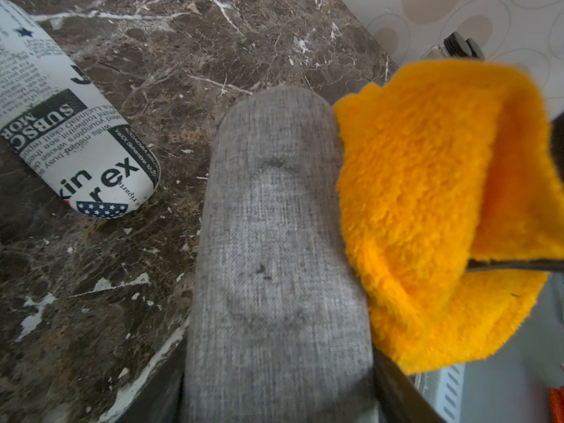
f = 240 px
**Guess how far the grey eyeglass case located at (x=279, y=257) is from the lens.
A. 0.138 metres
B. 0.045 metres
C. 0.078 metres**
C.

**Please determine how far apart point (x=179, y=208) and the grey eyeglass case located at (x=279, y=257) are.
A. 0.069 metres
B. 0.140 metres
C. 0.034 metres**
B.

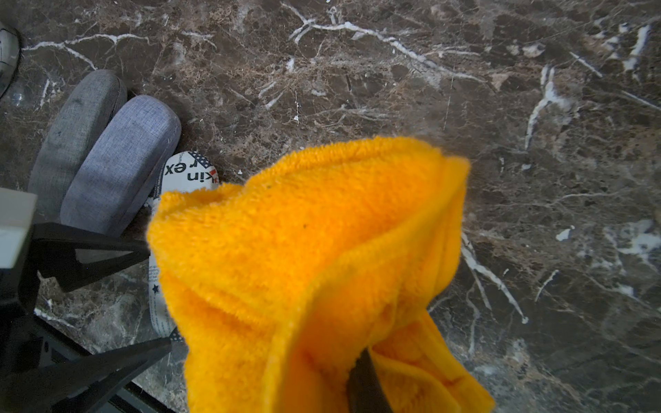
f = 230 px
**Guess how far the case located at (x=186, y=171) is from the lens.
A. 0.423 metres
B. 0.216 metres**
B.

**Please determine how far apart the case located at (x=186, y=171) and the orange fluffy cloth located at (x=304, y=250) are.
A. 0.432 metres
B. 0.202 metres
C. 0.138 metres
D. 0.295 metres**
B.

